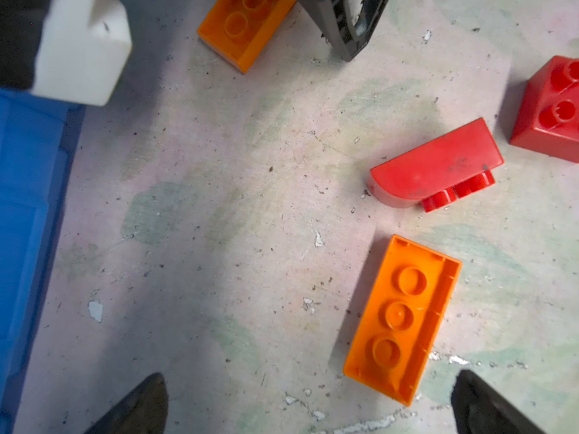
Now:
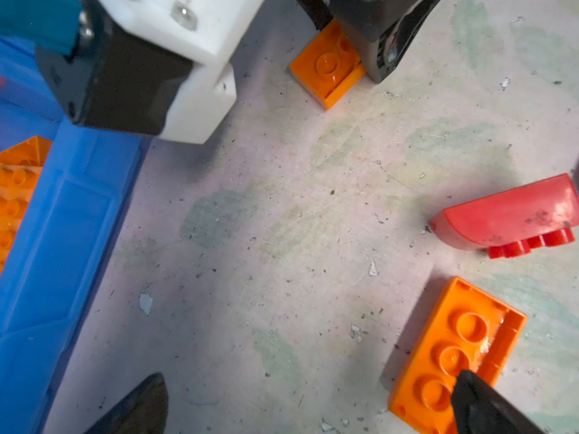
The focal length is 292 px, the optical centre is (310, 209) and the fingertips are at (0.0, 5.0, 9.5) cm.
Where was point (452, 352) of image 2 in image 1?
[398, 308]
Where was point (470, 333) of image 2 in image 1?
[412, 287]
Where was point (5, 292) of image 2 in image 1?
out of view
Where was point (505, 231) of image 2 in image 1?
[429, 182]
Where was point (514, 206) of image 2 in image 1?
[436, 156]
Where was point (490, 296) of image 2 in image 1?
[427, 249]
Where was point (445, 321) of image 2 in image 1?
[389, 279]
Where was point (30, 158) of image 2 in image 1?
out of view
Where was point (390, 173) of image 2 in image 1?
[325, 142]
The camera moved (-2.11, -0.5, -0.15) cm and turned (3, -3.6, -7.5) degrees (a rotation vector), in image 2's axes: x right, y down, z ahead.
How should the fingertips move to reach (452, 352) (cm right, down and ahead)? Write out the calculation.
In image 1: (398, 308)
Lens distortion: small
Without the rotation = (398, 308) rotated by (-3, 3.6, 7.5) degrees = (405, 340)
Disparity in x = 405 - 452 = -47 px
Pixels from centre = 405 - 310 = 95 px
Depth = (focal length * move right - pixels from centre * move ahead) / disparity = (292 * (-2.11) - 95 * (-0.15)) / (-47) = (-616.12 - (-14.25)) / (-47) = -601.87 / (-47) = 12.8 cm
Right of the camera ~ 6.3 cm
Down from the camera ~ 5.8 cm
From the fingertips = (right, down, depth) - fingertips = (6.3, 5.8, 12.8) - (0.0, 5.0, 9.5) = (6.3, 0.8, 3.3) cm
Between the fingers? no
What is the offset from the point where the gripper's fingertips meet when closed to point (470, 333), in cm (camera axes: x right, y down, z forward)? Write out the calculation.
In image 1: (412, 287)
Lens distortion: small
Without the rotation = (412, 287) rotated by (-3, 3.6, 7.5) degrees = (422, 320)
Disparity in x = 422 - 470 = -48 px
Pixels from centre = 422 - 310 = 112 px
Depth = (focal length * move right - pixels from centre * move ahead) / disparity = (292 * (-2.11) - 112 * (-0.15)) / (-48) = (-616.12 - (-16.8)) / (-48) = -599.32 / (-48) = 12.5 cm
Right of the camera ~ 6.9 cm
Down from the camera ~ 5.0 cm
From the fingertips = (right, down, depth) - fingertips = (6.9, 5.0, 12.5) - (0.0, 5.0, 9.5) = (6.9, 0.0, 3.0) cm
Between the fingers? no
